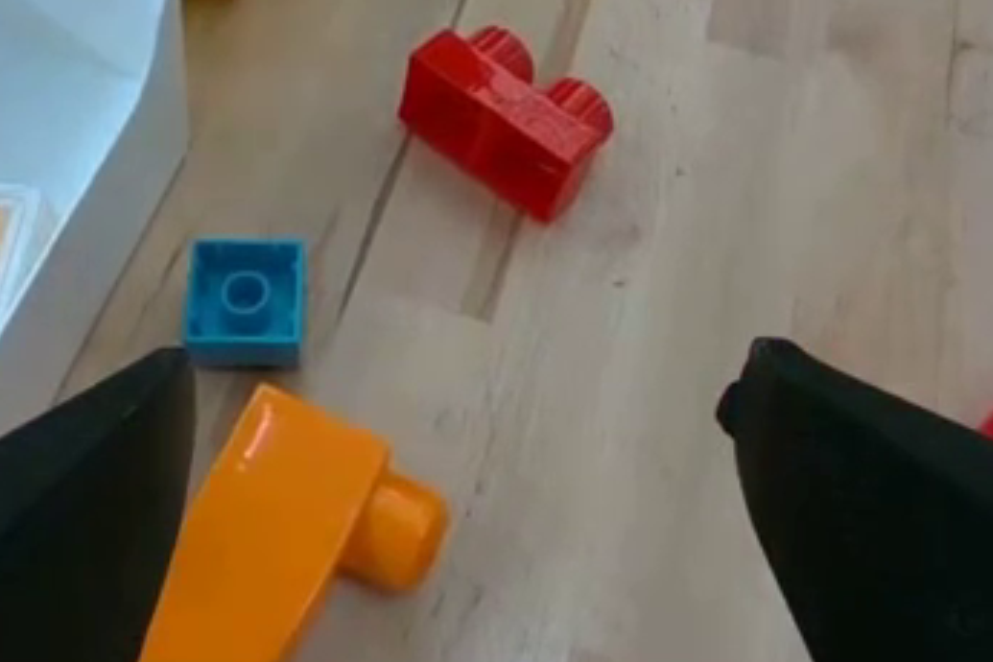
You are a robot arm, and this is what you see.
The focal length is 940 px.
Which has more distance from the camera: the small blue block located at column 243, row 300 or the orange block located at column 286, row 536?
The small blue block
What's the overall length of the red block located at column 502, row 125?
6.5 centimetres
Before I pick it up, is the small blue block located at column 243, row 300 wider than 8 centimetres?
No
Does the width of the red block located at column 502, row 125 exceed 8 centimetres?
No
Now find how far the orange block located at column 286, row 536 is from the red block located at column 502, row 125.
13.5 centimetres
